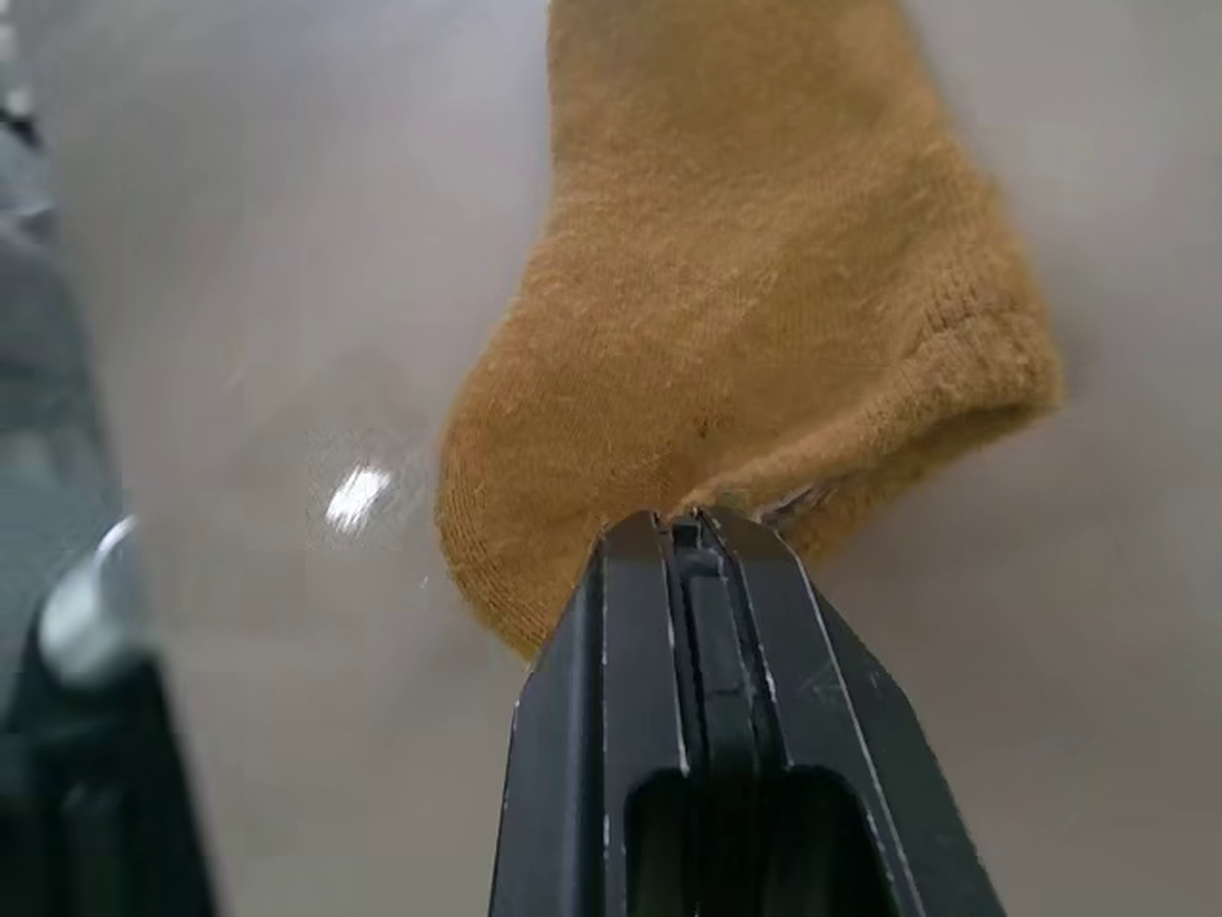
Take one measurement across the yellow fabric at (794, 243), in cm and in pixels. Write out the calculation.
Physical span ≈ 7.8 cm
Edge pixels: (491, 342), (983, 182)
Apparent span = √((983 - 491)² + (342 - 182)²) = 517 px
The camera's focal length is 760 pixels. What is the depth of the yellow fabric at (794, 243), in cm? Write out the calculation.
Distance = focal length × physical span / apparent span = 760 × 7.8 / 517 = 11.5 cm
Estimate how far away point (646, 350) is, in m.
0.116
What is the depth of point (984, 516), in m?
0.096
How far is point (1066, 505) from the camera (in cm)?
9.6
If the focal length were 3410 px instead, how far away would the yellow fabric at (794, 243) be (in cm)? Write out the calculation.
Distance = focal length × physical span / apparent span = 3410 × 7.8 / 517 = 51.4 cm
